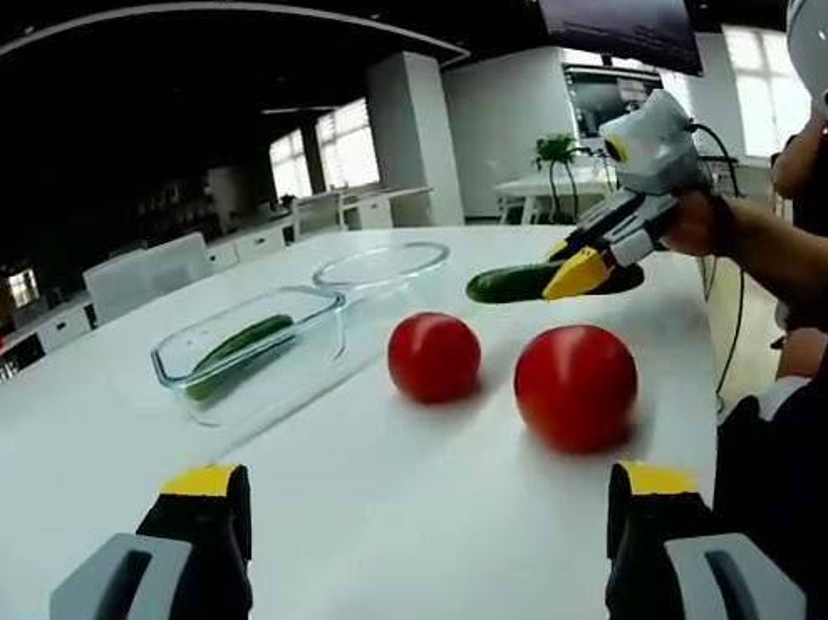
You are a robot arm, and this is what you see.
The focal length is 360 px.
Can you estimate how wide the red tomato seen at (x=433, y=357) actually is?
65 mm
Distance of the dark green cucumber seen at (x=522, y=282) from the lens?
292 mm
